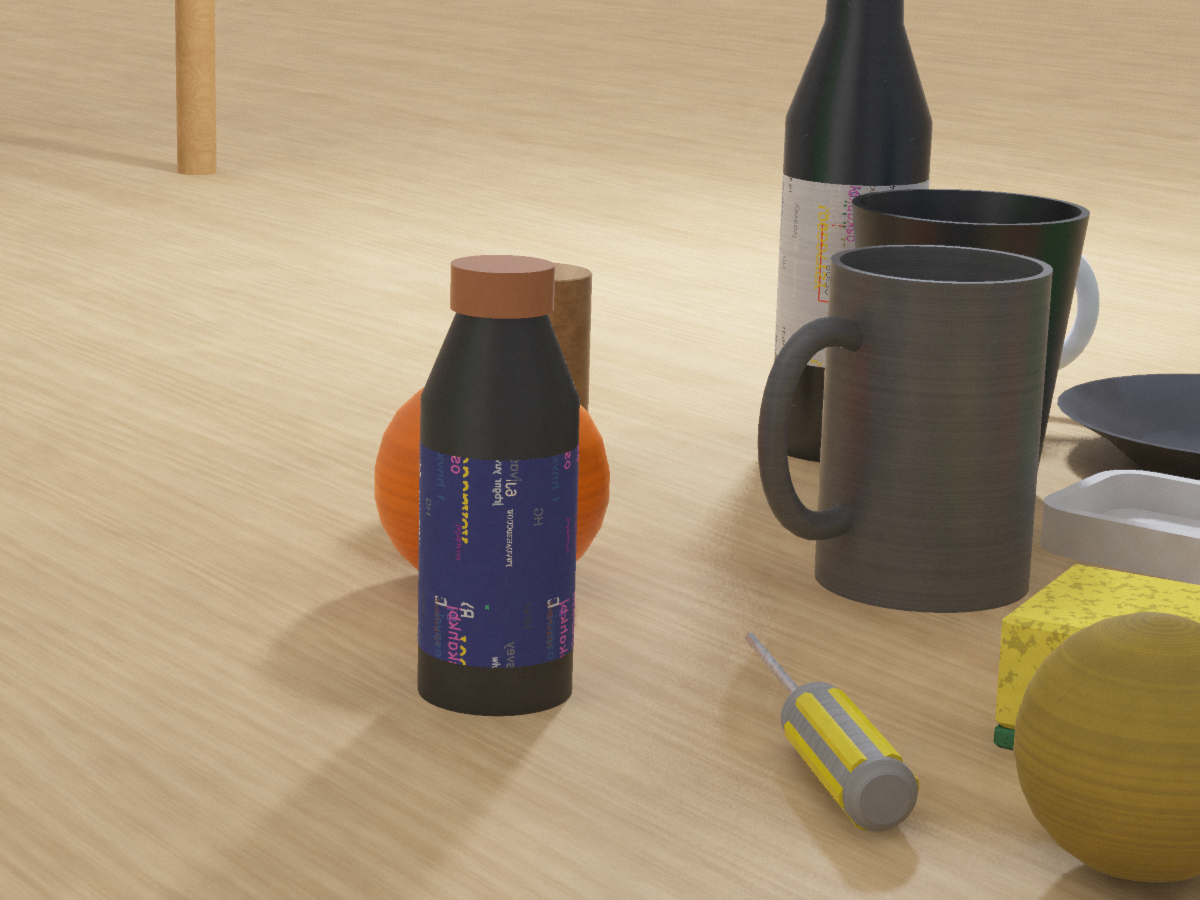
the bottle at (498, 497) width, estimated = 46 millimetres.
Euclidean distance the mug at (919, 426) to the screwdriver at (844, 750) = 189 millimetres.
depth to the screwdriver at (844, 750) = 644 millimetres.
